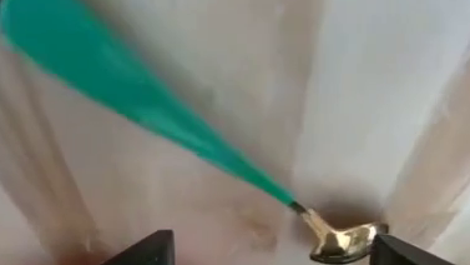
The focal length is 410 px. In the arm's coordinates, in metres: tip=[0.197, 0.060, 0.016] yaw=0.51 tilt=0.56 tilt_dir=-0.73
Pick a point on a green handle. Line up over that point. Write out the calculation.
Green handle: pixel (46, 21)
Spot straight below the gripper: (251, 164)
Gap right in the picture ≈ -0.043 m
Gap up in the picture ≈ 0.055 m
Picture right, in the arm's axes = (cos(yaw), sin(yaw)) = (cos(0.51), sin(0.51)) = (0.873, 0.488)
Picture up, in the arm's axes = (-sin(yaw), cos(yaw)) = (-0.488, 0.873)
Move = gap right × picture right + gap up × picture up = -0.043 × (0.873, 0.488) + 0.055 × (-0.488, 0.873) = (-0.064, 0.027) m
Goal = tip + move = (0.197, 0.060) + (-0.064, 0.027) = (0.133, 0.087) m
Length of the move = √((-0.064)² + 0.027²) = 0.069 m
Already lined up (within 0.02 m)? 0.069 ≥ 0.02, so no
